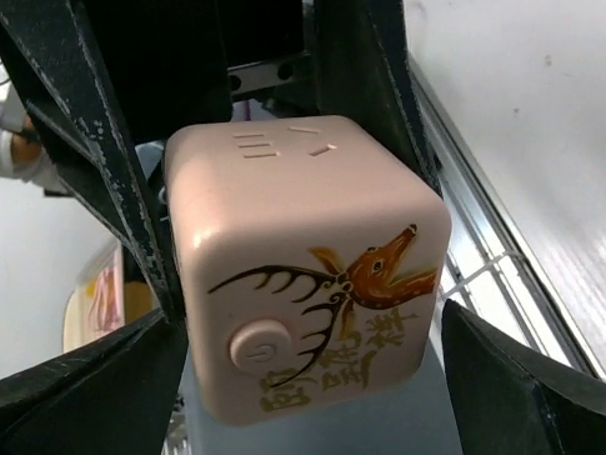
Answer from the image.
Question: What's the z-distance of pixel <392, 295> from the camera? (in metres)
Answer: 0.108 m

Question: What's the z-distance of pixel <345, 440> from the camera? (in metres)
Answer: 0.428 m

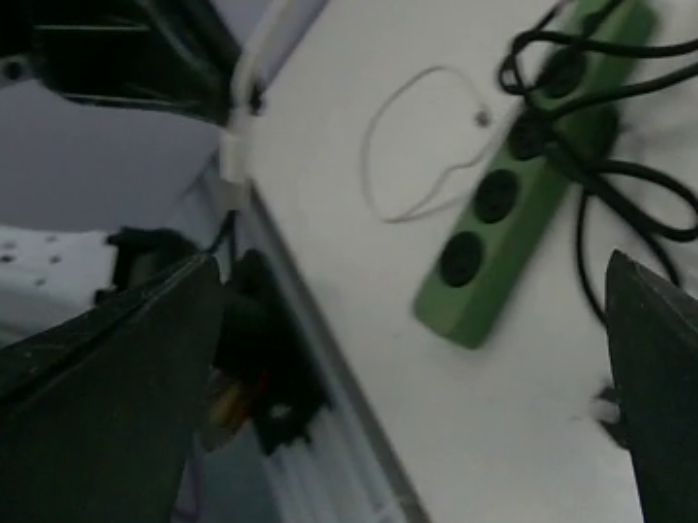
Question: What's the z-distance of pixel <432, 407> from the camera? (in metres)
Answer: 0.497 m

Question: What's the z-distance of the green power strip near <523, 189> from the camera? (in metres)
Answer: 0.457 m

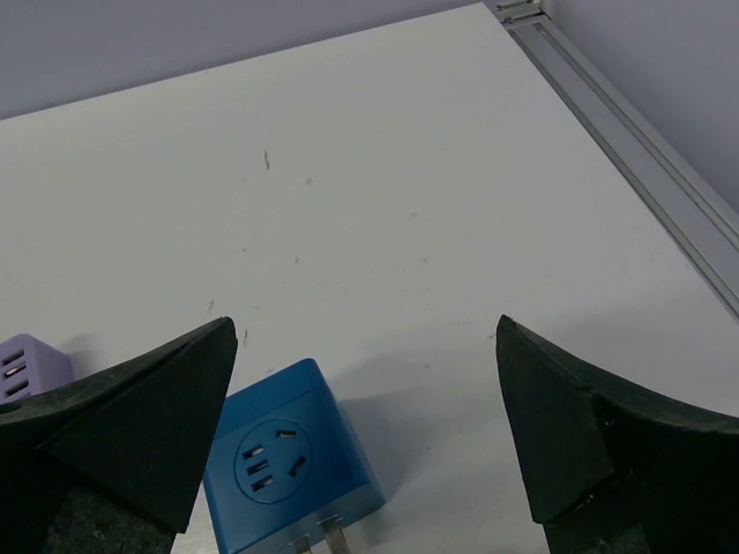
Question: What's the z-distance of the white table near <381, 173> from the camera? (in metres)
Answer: 0.342 m

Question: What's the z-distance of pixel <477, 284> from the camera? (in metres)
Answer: 0.276 m

